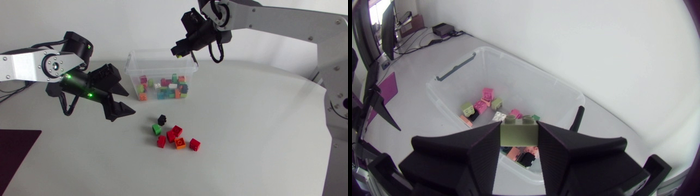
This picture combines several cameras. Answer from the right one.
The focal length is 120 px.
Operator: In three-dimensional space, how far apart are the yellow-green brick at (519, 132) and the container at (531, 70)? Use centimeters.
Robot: 18.6 cm
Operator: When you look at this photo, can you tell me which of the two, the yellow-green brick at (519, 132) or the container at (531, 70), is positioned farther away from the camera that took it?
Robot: the container
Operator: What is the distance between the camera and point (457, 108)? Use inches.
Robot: 12.0 in
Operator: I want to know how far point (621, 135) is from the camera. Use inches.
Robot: 13.9 in
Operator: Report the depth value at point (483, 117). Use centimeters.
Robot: 36.1 cm
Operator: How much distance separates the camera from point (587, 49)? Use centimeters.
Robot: 37.6 cm
